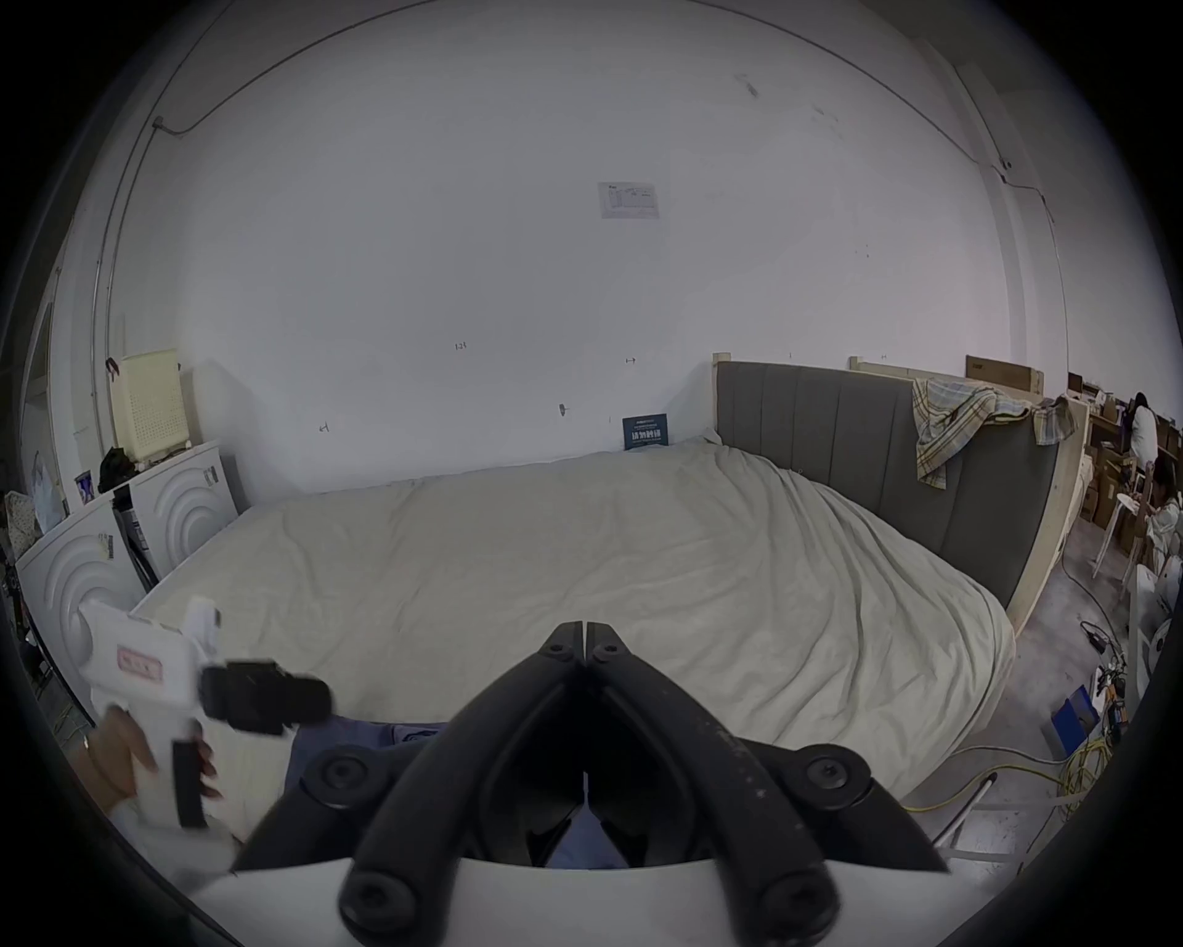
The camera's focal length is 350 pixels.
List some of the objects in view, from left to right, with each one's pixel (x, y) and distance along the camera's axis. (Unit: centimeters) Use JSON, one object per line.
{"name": "dark blue box", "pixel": [645, 430], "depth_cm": 133.4}
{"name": "beige bed sheet", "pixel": [793, 613], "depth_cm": 41.5}

